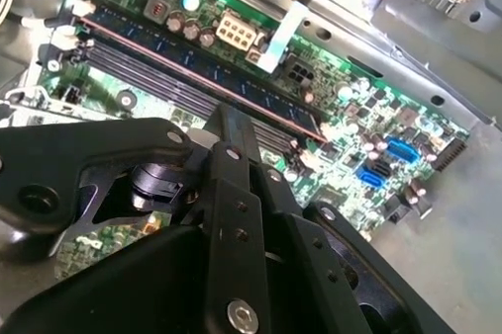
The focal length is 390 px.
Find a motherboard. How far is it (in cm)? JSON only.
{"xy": [167, 47], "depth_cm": 19.2}
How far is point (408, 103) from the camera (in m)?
0.226
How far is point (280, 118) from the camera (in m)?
0.198
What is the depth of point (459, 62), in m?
0.137
